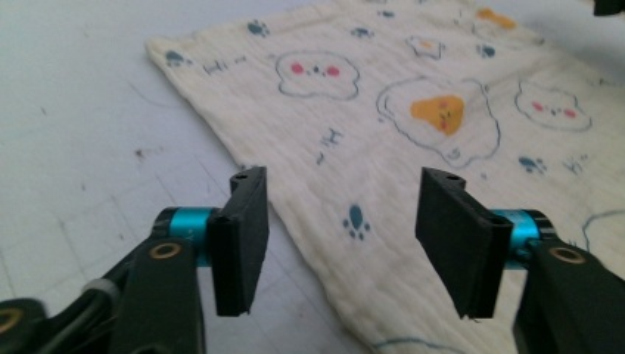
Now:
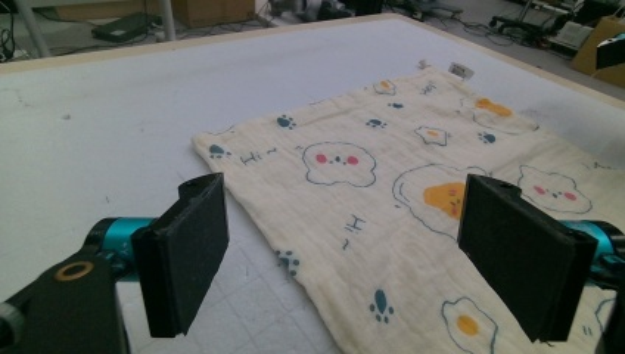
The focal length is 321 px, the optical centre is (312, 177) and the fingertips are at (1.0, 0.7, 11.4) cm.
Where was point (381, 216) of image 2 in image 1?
[361, 129]
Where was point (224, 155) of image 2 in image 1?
[184, 63]
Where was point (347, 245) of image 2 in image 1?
[321, 160]
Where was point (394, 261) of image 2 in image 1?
[373, 177]
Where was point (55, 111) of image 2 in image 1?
out of view
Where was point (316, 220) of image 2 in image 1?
[288, 133]
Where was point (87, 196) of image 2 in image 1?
[19, 108]
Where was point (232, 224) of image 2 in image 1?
[191, 138]
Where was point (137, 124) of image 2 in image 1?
[80, 27]
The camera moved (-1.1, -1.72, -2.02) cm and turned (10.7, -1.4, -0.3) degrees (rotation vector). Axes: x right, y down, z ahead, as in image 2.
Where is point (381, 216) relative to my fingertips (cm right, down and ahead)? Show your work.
In image 1: (361, 129)
Lens distortion: small
Corrected for the turn = (361, 129) rotated by (-10.7, 1.4, 0.3) degrees = (369, 190)
Disparity in y = 190 - 216 = -26 px
Pixels from centre = 190 - 177 = 13 px
Depth = (focal length * move down - pixels from centre * move ahead) / disparity = (321 * (-1.72) - 13 * (-2.02)) / (-26) = (-552.12 - (-26.26)) / (-26) = -525.86 / (-26) = 20.2 cm
Right of the camera = (x - centre x) * depth / focal length = (381 - 312) * 20.2 / 321 = 4.3 cm
Down from the camera = (y - centre y) * depth / focal length = (216 - 177) * 20.2 / 321 = 2.5 cm
From the fingertips = (right, down, depth) - fingertips = (4.3, 2.5, 20.2) - (1.0, 0.7, 11.4) = (3.3, 1.8, 8.8) cm
If I closed now, would that point be between the fingertips? no
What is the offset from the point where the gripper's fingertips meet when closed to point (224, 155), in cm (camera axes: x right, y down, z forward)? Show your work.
In image 1: (184, 63)
Lens distortion: small
Corrected for the turn = (184, 63) rotated by (-10.7, 1.4, 0.3) degrees = (199, 127)
Disparity in y = 127 - 155 = -28 px
Pixels from centre = 127 - 177 = -50 px
Depth = (focal length * move down - pixels from centre * move ahead) / disparity = (321 * (-1.72) - (-50) * (-2.02)) / (-28) = (-552.12 - 101) / (-28) = -653.12 / (-28) = 23.3 cm
Right of the camera = (x - centre x) * depth / focal length = (224 - 312) * 23.3 / 321 = -6.4 cm
Down from the camera = (y - centre y) * depth / focal length = (155 - 177) * 23.3 / 321 = -1.6 cm
From the fingertips = (right, down, depth) - fingertips = (-6.4, -1.6, 23.3) - (1.0, 0.7, 11.4) = (-7.4, -2.3, 11.9) cm
If I closed now, would that point be between the fingertips? no
